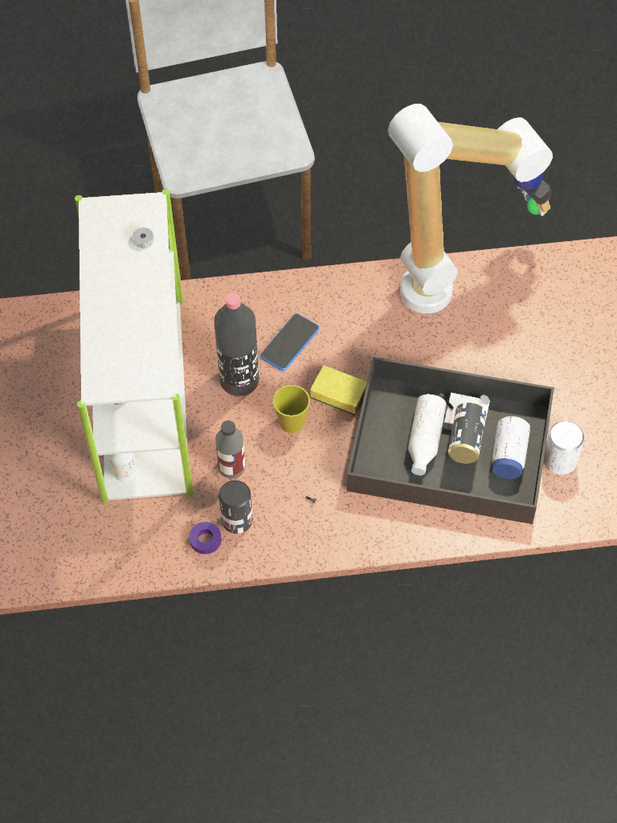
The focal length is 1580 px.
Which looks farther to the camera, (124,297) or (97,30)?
(97,30)

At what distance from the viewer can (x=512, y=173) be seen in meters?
3.314

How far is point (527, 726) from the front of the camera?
410.4 cm

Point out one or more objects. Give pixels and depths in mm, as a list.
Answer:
- jar [510, 447]: 3358 mm
- phone [289, 341]: 3578 mm

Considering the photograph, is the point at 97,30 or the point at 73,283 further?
the point at 97,30

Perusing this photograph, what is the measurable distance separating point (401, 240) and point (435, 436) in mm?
1629

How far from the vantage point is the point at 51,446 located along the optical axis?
345.0cm

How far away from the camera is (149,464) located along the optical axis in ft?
11.211

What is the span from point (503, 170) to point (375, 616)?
1.600m

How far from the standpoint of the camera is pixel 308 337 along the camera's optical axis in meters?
3.584

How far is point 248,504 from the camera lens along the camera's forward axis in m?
3.255

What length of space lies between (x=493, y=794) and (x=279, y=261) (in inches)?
69.36

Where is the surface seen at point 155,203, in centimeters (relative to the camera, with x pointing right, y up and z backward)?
(-31.8, 43.1, -329.1)

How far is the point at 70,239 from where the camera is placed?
492.3cm

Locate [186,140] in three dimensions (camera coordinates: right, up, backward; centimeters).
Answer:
(-34.8, 77.5, -453.0)

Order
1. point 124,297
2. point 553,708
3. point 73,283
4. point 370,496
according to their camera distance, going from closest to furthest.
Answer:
1. point 124,297
2. point 370,496
3. point 553,708
4. point 73,283

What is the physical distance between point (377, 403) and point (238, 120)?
1395 mm

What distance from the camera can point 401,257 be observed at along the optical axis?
356.9 centimetres
